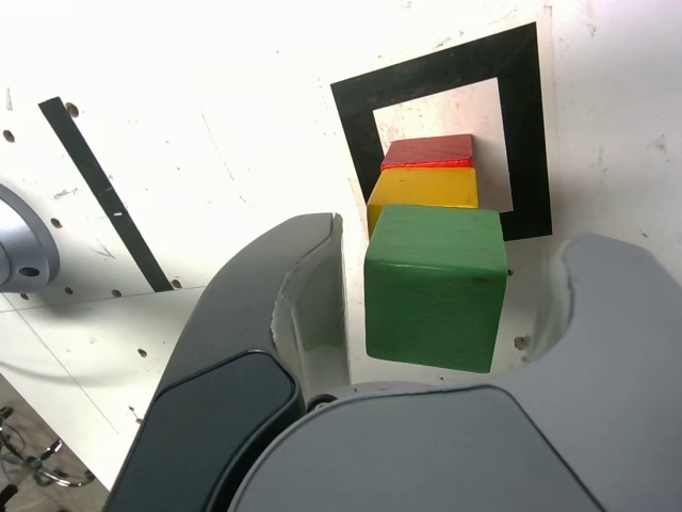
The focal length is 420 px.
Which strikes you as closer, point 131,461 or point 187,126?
point 131,461

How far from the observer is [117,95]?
247 millimetres

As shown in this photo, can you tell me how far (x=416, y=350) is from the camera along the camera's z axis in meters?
0.125

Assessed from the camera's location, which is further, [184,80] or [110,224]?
[110,224]

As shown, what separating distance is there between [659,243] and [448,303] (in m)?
0.171

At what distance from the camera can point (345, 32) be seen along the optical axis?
0.200 m

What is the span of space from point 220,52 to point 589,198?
0.208 meters

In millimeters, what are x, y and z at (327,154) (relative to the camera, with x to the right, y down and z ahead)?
(-6, -58, 234)

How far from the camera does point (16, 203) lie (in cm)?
30.9

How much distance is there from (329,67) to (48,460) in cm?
287.4

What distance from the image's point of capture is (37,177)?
29.7cm

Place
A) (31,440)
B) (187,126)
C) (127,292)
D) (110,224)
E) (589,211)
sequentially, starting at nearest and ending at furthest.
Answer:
(589,211)
(187,126)
(110,224)
(127,292)
(31,440)

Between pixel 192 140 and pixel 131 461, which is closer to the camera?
pixel 131 461

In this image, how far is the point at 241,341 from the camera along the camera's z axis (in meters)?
0.077

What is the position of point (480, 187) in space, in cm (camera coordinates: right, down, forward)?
(7.6, -3.7, 22.3)

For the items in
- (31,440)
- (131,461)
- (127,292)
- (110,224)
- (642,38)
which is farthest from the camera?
(31,440)

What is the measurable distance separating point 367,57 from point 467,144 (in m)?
0.065

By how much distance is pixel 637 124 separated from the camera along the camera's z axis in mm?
190

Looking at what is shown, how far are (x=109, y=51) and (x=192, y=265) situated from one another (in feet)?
0.471

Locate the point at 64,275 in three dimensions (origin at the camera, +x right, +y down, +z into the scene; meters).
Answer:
(-0.231, 0.016, 0.348)

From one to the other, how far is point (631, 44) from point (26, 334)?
1.717ft

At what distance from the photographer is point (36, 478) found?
2394 millimetres

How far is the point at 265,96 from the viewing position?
0.740 feet
